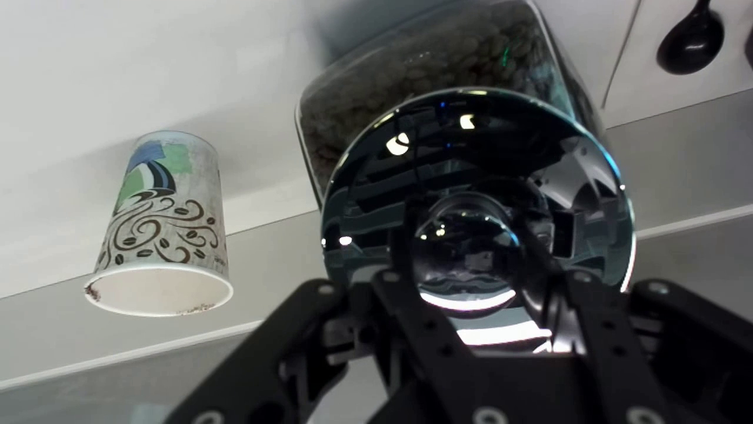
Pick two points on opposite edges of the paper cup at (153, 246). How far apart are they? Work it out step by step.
Real span ≈ 13.1 cm
Opposite edges: (141, 138), (161, 317)
Apparent span = sqrt((161 - 141)^2 + (317 - 138)^2) = 180 px
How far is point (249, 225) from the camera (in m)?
0.44
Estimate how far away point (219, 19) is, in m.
0.24
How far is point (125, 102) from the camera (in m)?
0.28
